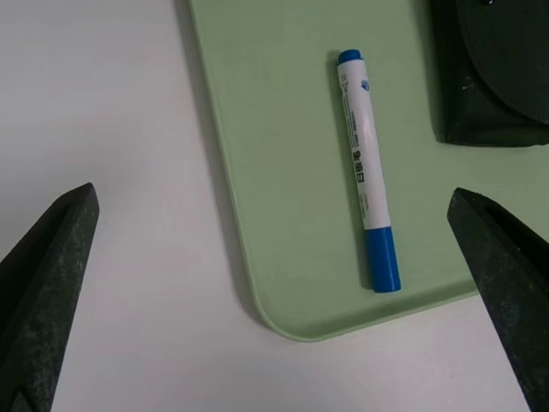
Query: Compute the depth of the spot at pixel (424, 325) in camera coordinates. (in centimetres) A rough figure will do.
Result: 30 cm
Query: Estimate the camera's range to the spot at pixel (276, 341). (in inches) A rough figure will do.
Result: 11 in
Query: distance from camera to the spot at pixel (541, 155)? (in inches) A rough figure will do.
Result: 13 in
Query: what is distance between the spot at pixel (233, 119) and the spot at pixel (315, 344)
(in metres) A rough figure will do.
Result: 0.14 m
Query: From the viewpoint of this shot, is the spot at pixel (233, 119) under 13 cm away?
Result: No
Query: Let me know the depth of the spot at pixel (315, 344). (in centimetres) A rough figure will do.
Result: 28 cm
